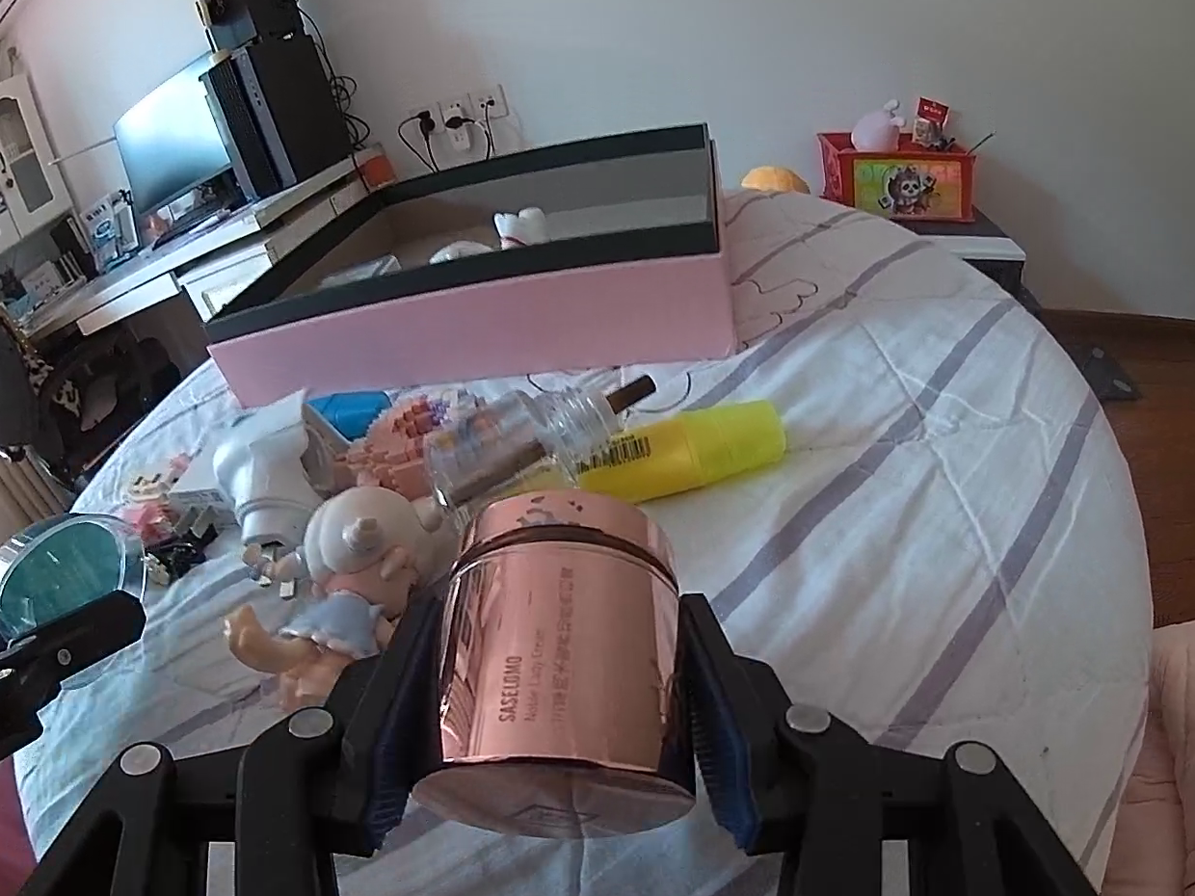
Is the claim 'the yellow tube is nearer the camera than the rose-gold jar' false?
yes
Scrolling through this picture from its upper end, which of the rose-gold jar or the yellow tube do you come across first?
the yellow tube
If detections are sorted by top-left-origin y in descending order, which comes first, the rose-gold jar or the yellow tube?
the rose-gold jar
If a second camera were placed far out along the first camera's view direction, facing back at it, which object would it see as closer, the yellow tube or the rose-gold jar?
the yellow tube
